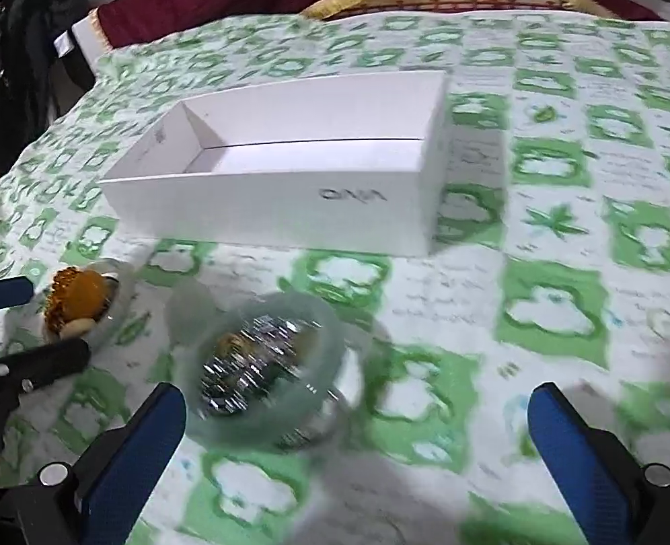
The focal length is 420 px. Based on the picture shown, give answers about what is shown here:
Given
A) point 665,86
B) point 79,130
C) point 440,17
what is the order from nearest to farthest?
point 665,86 → point 440,17 → point 79,130

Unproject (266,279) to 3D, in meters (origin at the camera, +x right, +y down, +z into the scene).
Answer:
(-0.031, 0.003, 0.189)

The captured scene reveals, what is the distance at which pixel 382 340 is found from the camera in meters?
0.155

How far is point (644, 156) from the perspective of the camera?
0.587 feet

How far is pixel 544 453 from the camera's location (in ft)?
0.301

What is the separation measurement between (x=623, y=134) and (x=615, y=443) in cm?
20.5

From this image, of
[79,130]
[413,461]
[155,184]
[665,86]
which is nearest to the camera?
[413,461]

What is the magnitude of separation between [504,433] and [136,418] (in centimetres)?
10.9

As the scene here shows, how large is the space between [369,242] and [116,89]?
568 millimetres

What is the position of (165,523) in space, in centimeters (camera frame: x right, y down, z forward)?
(-6.3, 9.1, 12.2)

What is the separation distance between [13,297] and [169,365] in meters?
0.135

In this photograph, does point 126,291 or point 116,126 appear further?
point 116,126

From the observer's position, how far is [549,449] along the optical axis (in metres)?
0.089

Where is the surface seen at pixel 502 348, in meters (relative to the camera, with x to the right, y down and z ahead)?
(0.060, 0.028, 0.138)

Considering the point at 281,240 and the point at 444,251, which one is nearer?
the point at 444,251

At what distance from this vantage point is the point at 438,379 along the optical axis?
13.8 centimetres

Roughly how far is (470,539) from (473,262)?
0.357ft

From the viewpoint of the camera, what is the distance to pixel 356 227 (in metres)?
0.173

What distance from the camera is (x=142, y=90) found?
1.508 feet

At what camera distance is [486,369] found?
135mm

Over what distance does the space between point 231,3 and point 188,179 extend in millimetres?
413

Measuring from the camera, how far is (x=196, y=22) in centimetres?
47.6

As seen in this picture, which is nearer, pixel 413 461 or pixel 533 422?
pixel 533 422
